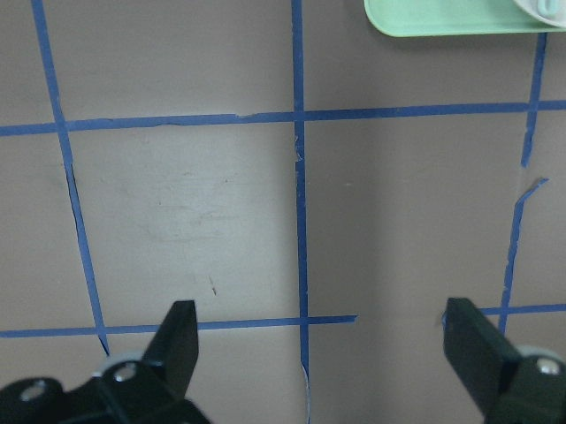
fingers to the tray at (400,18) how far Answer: 33.8 centimeters
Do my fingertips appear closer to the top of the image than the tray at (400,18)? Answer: no
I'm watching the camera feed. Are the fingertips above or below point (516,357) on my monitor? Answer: above
